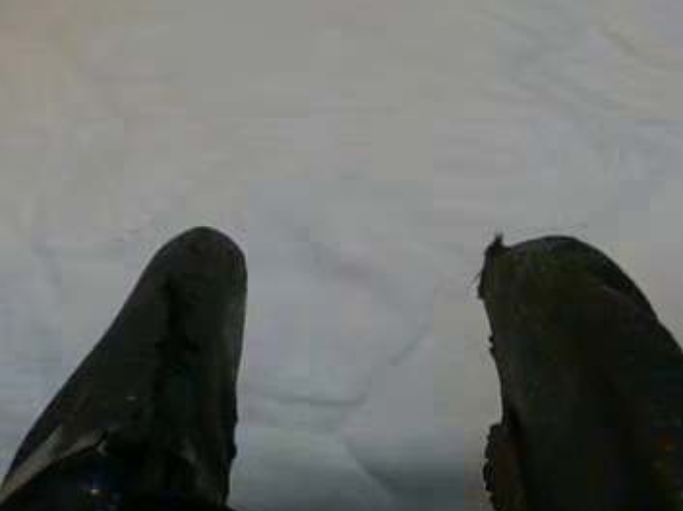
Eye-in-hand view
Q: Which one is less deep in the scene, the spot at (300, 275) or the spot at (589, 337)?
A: Closer: the spot at (589, 337)
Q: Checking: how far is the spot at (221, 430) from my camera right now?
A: Looks like 7.5 centimeters.
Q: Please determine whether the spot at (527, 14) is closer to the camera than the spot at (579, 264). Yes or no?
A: no
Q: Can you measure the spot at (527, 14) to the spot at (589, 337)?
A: Roughly 41.2 centimeters in a straight line.
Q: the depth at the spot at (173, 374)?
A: Roughly 7.1 centimeters.
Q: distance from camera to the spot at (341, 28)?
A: Maybe 46.1 centimeters.
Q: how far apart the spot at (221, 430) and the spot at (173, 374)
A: About 0.9 centimeters apart.
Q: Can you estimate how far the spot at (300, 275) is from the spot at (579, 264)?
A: I'd say 25.4 centimeters.
